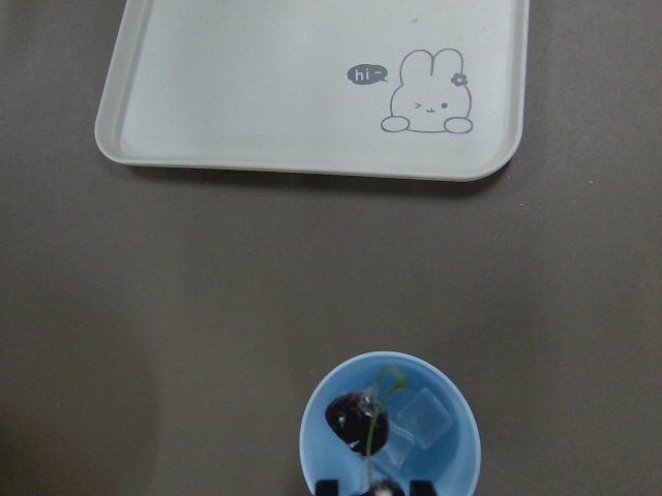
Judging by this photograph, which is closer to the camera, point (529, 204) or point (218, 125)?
point (529, 204)

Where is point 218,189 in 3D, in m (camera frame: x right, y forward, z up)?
(-0.081, 0.341, 0.041)

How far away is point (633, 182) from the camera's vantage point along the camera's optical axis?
283mm

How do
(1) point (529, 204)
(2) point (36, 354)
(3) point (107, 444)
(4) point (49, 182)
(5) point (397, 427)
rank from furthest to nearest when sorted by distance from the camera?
(4) point (49, 182), (2) point (36, 354), (3) point (107, 444), (1) point (529, 204), (5) point (397, 427)

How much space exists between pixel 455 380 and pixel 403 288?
0.062m

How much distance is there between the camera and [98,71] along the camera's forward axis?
390 millimetres

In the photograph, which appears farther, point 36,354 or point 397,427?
point 36,354

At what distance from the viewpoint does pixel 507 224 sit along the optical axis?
29.3cm

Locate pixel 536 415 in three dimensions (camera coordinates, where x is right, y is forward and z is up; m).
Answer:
(0.113, 0.266, -0.094)

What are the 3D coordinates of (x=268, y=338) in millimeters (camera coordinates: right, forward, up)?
(-41, 308, -59)

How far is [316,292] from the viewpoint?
0.308 metres

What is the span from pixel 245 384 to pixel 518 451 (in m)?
0.165

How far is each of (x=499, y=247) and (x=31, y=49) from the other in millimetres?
418

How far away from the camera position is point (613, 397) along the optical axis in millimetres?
260

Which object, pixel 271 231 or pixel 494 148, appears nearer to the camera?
pixel 494 148

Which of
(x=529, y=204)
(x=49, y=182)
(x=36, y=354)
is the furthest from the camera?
(x=49, y=182)

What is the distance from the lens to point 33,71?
1.328 feet

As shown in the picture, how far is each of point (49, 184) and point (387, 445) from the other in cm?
31.9

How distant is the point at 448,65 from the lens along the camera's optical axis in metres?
0.324

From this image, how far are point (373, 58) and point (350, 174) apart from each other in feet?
0.294

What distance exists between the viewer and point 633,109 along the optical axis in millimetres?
293

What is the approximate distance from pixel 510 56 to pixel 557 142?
67 mm

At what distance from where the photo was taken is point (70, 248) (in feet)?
1.169
